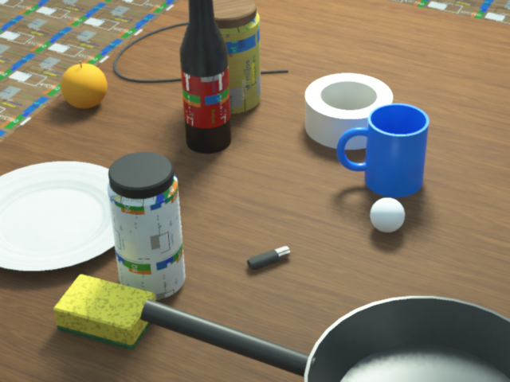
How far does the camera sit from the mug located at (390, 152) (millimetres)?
1172 mm

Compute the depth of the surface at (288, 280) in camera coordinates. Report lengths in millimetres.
1092 mm

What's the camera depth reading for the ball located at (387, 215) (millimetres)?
1130 mm

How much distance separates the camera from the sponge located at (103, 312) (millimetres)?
1011 mm

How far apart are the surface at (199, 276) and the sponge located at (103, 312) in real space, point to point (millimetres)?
132 mm

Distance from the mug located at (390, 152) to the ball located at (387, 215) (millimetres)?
85 mm

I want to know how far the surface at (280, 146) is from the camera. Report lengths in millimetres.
1304 mm

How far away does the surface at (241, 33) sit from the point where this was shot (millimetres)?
1292 mm

